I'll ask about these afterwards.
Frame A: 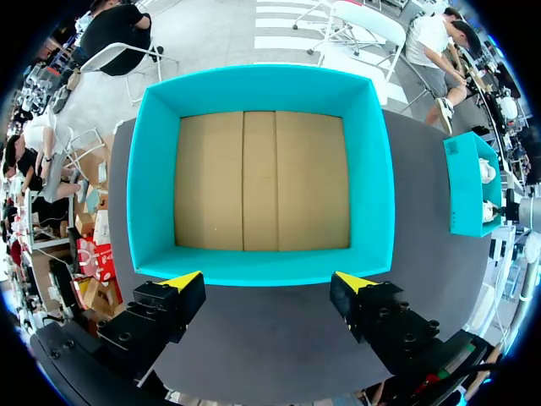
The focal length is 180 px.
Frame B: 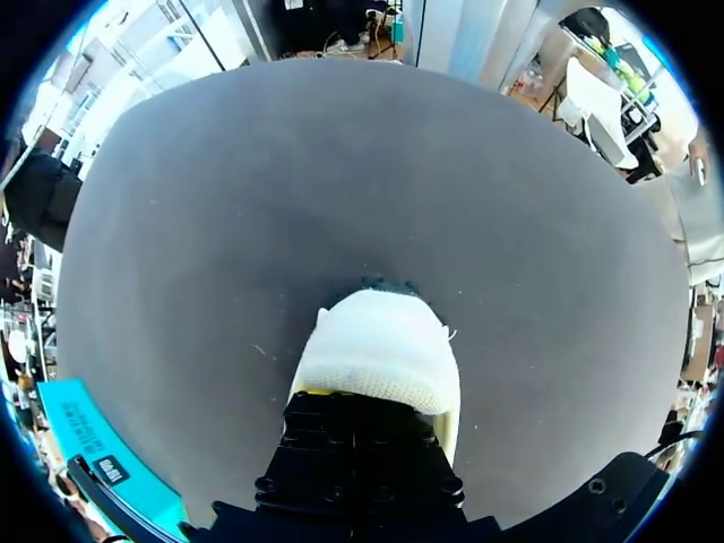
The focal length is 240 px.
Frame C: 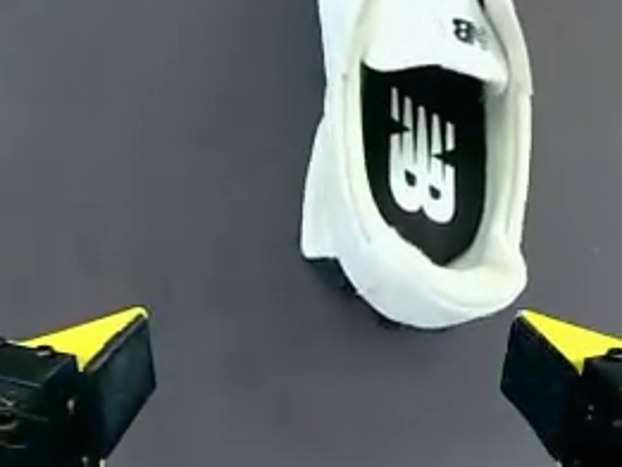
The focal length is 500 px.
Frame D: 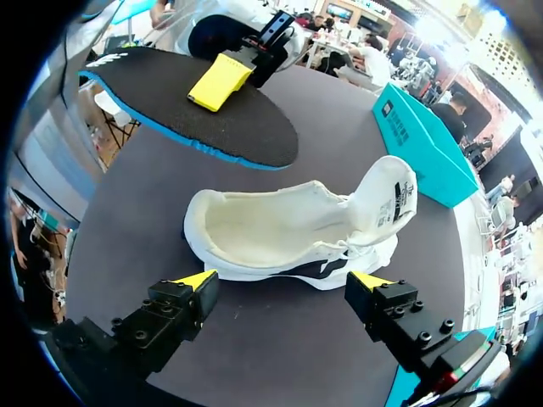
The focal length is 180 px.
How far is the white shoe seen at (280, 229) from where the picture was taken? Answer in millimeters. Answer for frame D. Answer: 180 millimeters
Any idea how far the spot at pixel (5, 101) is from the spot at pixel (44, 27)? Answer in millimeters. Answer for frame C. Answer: 50 millimeters
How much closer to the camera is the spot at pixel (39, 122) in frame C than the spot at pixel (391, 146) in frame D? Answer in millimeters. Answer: 153 millimeters
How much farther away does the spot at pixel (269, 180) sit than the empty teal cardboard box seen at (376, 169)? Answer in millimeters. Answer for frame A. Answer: 102 millimeters
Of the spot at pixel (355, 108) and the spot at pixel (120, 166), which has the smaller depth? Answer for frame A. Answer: the spot at pixel (355, 108)
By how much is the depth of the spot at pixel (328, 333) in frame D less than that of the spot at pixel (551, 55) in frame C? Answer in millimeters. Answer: 50 millimeters
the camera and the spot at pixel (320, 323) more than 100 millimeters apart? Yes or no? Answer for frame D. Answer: yes
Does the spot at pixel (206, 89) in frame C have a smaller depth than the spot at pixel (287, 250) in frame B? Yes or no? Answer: no
